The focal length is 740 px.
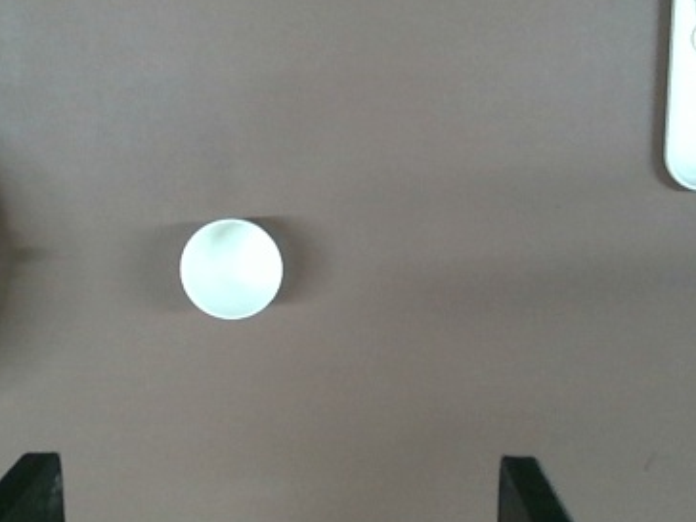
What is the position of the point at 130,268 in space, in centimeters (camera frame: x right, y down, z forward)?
(-18.9, 0.6, 63.9)

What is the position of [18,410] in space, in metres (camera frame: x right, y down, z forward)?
(-0.292, 0.132, 0.654)

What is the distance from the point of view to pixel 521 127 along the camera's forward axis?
64.3cm

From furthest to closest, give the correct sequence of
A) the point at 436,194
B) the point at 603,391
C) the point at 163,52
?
the point at 603,391
the point at 436,194
the point at 163,52

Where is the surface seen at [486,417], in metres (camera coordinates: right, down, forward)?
(0.126, 0.142, 0.688)

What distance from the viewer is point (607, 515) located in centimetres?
71.5

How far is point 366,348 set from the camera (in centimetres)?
66.8

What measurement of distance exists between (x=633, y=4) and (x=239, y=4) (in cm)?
33.8

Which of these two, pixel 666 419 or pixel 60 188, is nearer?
pixel 60 188

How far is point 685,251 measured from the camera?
67.4 cm

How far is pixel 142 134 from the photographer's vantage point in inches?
24.38

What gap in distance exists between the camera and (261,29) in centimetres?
61.1

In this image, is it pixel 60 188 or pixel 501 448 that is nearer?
pixel 60 188

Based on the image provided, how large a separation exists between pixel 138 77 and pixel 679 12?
0.467 metres

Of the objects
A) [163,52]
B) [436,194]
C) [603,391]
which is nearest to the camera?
[163,52]

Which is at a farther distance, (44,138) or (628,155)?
(628,155)

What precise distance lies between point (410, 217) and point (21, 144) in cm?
33.7

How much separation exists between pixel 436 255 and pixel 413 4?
21.6 centimetres

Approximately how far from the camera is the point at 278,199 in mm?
638

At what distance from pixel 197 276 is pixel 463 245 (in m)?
0.237

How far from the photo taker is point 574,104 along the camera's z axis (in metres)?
0.643

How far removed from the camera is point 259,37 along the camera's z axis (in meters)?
0.612

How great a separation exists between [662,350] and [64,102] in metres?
0.574
